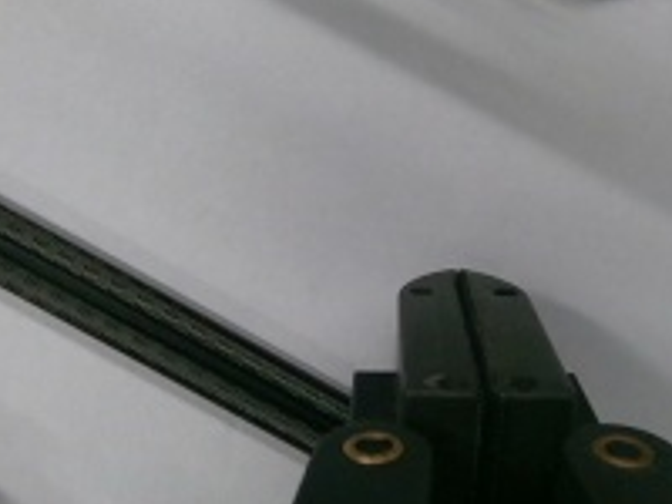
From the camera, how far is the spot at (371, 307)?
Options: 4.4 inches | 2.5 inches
4.4 inches
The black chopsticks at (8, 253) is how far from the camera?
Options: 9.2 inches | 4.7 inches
4.7 inches
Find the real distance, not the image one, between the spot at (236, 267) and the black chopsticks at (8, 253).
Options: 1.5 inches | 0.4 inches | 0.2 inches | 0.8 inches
1.5 inches
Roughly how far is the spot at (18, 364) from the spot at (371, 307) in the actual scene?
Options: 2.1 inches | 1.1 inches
2.1 inches
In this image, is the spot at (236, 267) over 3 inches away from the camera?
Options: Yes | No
Yes
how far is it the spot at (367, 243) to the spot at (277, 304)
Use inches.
0.7 inches
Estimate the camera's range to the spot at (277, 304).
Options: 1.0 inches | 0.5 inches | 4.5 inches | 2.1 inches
4.5 inches
